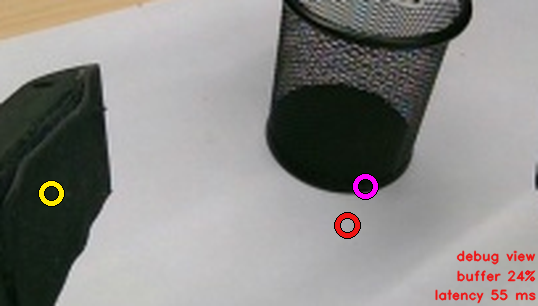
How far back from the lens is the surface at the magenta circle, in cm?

29.8 cm

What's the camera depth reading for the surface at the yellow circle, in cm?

8.2 cm

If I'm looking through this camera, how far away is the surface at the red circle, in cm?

28.5 cm

